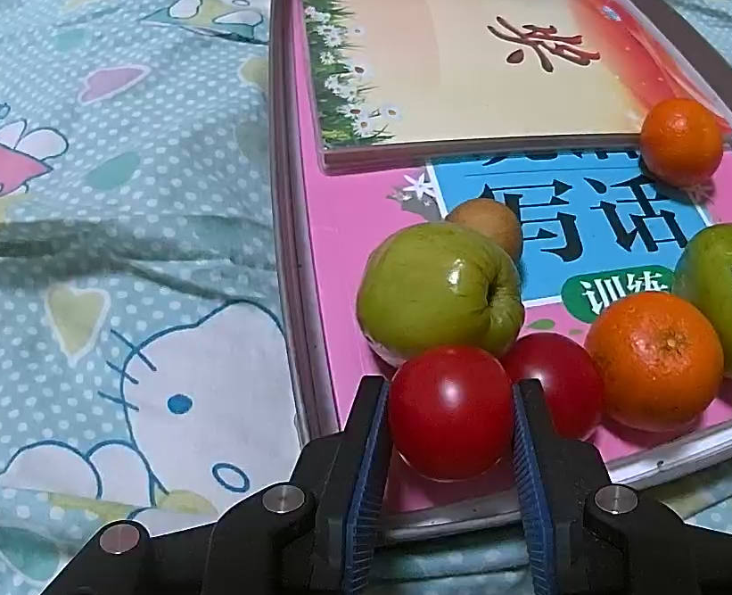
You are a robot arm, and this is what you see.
How far off is the spot at (503, 41) from whoever took this picture? In cm, please. No need to be exact. Write numbers in words. Answer: Twenty-four centimetres
Can you tell how far the spot at (47, 344) is from the camera? In cm, please. No need to be exact. Write numbers in words. Answer: Sixteen centimetres
Tell me: the spot at (621, 161) or the spot at (126, 306), which is nearer the camera? Answer: The spot at (126, 306)
Estimate depth: the spot at (384, 147). In cm, please. No need to be exact. Write numbers in words. Answer: Twenty centimetres
Depth of the spot at (717, 194) from the viewer? In cm, please. No need to be exact. Write numbers in words. Answer: Twenty-one centimetres
please estimate depth for the spot at (629, 70)
In cm, please. No need to be exact. Write numbers in words. Answer: Twenty-four centimetres
Compute the norm of the vector from the spot at (503, 41) to the spot at (717, 194). In cm, please. No need to be exact. Write numbers in words. Answer: Thirteen centimetres
